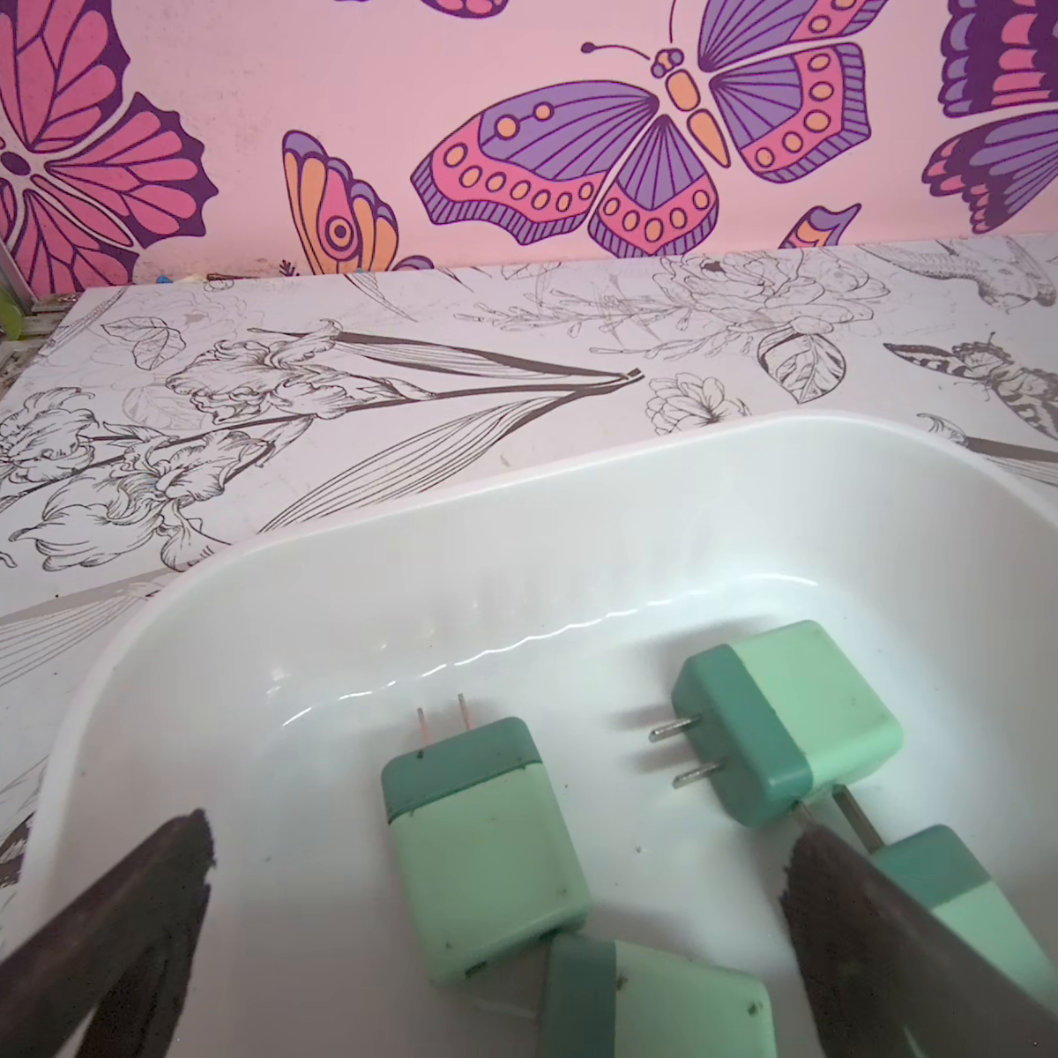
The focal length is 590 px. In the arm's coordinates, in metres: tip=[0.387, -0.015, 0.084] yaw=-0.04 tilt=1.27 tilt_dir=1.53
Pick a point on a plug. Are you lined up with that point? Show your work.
Plug: pixel (495, 883)
Where the gripper would land if lowered straight down: (504, 941)
Error right in the image ~ -0.002 m
Error up in the image ~ 0.011 m
Image right, in the arm's axes = (cos(yaw), sin(yaw)) = (cos(-0.04), sin(-0.04)) = (0.999, -0.040)
Image up, in the arm's axes = (-sin(yaw), cos(yaw)) = (0.040, 0.999)
Move = error right * image right + error up * image up = -0.002 * (0.999, -0.040) + 0.011 * (0.040, 0.999) = (-0.002, 0.011) m
Goal = tip + move = (0.387, -0.015) + (-0.002, 0.011) = (0.385, -0.004) m
Distance to move = sqrt((-0.002)**2 + 0.011**2) = 0.011 m
Lined up (within 0.02 m)? 0.011 < 0.02, so yes
